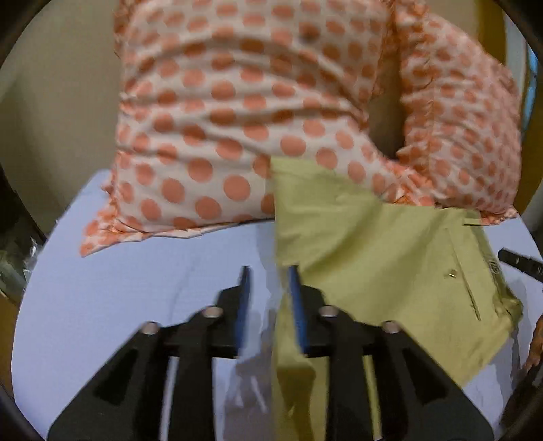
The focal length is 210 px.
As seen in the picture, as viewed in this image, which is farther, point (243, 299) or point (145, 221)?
point (145, 221)

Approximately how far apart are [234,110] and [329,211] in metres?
0.152

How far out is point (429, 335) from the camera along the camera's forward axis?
0.416ft

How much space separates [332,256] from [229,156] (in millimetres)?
145

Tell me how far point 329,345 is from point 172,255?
7.75 inches

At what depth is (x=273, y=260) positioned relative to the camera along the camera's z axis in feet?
0.693

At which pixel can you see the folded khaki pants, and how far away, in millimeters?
[383, 256], 168 millimeters

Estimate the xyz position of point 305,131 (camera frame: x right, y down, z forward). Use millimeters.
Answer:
(41, -108, 231)

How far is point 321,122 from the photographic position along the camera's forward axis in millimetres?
241

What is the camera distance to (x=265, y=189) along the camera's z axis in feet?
0.733

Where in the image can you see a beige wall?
(60,101)

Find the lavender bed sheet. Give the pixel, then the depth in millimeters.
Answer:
(135, 291), 178 millimeters

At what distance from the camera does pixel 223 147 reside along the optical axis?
21.3 centimetres

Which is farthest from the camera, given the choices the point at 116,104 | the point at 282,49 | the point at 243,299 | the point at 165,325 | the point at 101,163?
the point at 101,163

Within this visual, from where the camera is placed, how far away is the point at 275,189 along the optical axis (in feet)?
0.665

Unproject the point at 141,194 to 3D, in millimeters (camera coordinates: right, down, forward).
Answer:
(-154, -33, 212)

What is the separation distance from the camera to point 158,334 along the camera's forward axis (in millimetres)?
62

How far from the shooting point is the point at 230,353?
6.5cm

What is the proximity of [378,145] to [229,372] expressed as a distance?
0.440m

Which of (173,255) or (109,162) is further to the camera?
(109,162)
